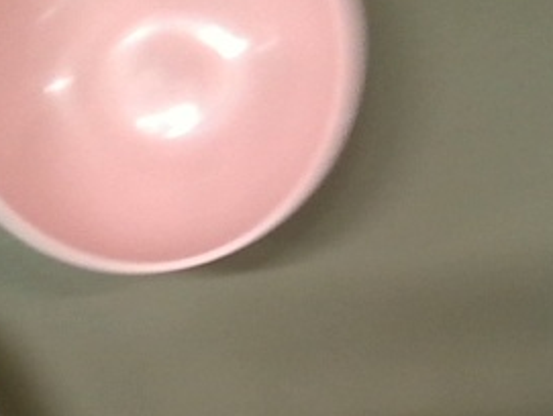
Please tell me the depth of the point at (x=378, y=186) as seen from the camera.
Maybe 30.4 cm.
Find a small pink bowl and give the pixel.
(x=145, y=45)
Say how far the point at (x=441, y=49) is from the point at (x=213, y=406).
Roughly 16.1 cm.
